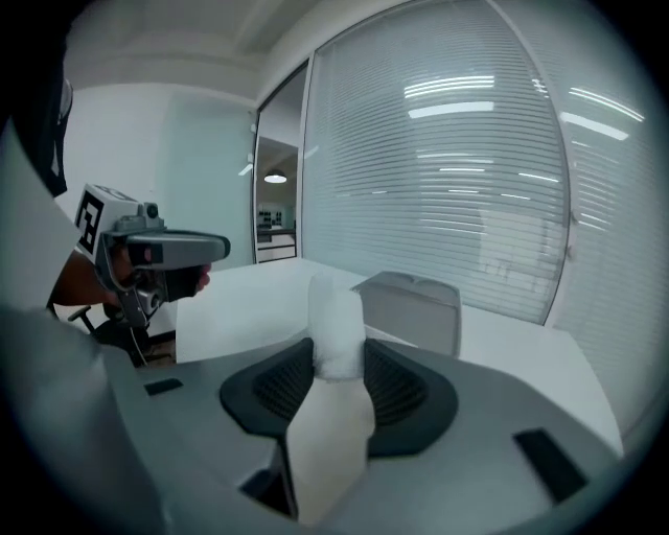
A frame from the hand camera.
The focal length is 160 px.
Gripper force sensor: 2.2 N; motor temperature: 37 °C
1. At what distance from the camera does the spot at pixel (211,152) appear? (in cm)
About 102.1 centimetres.
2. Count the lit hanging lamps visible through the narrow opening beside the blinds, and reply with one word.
One
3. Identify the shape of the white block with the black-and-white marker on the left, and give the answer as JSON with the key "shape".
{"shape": "cube"}
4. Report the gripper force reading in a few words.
2.2 N
5. depth from camera for the spot at pixel (327,178)
(in cm)
About 69.9 centimetres.
6. what is distance of the spot at pixel (394,146) to the camera
(in cm)
About 46.8 centimetres.
7. camera to the box at (413,308) distance pls
(in cm)
About 23.6 centimetres.
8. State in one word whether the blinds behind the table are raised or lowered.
Lowered
